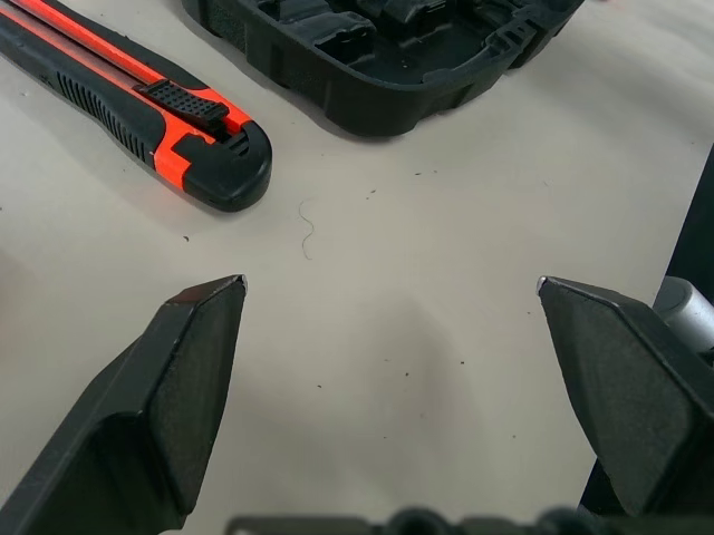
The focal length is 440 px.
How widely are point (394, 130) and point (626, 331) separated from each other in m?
0.128

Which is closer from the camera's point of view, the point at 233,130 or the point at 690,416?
the point at 690,416

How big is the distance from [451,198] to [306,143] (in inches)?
2.35

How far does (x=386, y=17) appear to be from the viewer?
0.209 m

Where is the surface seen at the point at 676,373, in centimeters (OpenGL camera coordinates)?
(4.5, -1.5, -6.2)

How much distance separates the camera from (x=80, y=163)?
0.133 meters

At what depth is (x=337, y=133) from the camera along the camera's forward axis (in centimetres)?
17.5

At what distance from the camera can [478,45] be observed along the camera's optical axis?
0.743 feet

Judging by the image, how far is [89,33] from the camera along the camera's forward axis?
0.148m

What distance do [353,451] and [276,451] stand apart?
0.020 metres

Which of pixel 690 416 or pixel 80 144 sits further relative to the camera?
pixel 80 144

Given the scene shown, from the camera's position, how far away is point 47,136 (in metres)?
0.135

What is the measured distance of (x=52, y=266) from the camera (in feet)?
0.371

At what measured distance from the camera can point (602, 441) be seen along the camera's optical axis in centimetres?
7.7

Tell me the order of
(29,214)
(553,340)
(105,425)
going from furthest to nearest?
(29,214)
(553,340)
(105,425)

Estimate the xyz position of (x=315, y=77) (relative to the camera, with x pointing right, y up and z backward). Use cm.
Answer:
(-1.6, 7.2, -16.5)

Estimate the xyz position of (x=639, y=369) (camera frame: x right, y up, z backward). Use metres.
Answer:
(0.044, -0.016, -0.068)

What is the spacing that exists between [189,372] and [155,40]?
15.6 centimetres

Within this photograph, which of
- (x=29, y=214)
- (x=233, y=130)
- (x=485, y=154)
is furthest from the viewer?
(x=485, y=154)

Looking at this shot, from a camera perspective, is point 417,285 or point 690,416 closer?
point 690,416

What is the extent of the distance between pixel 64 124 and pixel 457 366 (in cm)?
14.5

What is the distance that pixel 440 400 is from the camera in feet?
0.412

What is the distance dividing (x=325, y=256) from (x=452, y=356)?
0.050m
